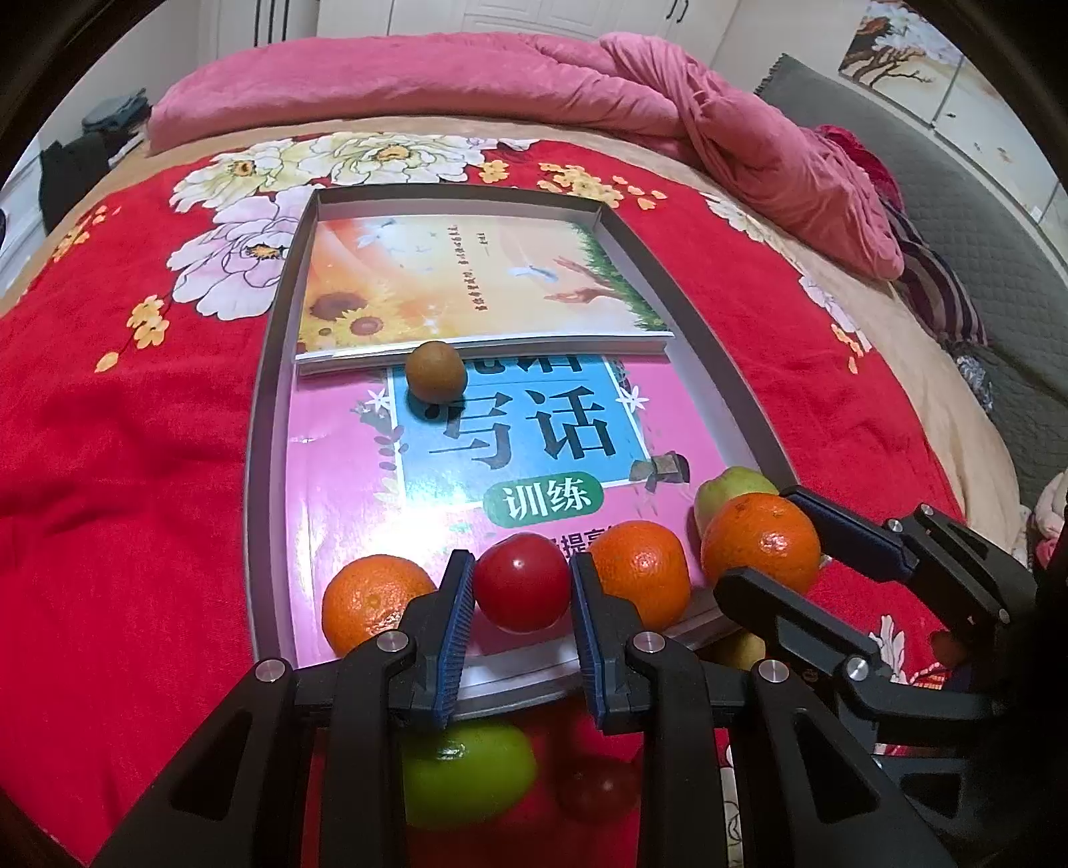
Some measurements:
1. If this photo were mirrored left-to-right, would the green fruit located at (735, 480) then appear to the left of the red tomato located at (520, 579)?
Yes
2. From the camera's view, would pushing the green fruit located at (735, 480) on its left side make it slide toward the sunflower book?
No
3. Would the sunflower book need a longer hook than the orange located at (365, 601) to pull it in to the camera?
Yes
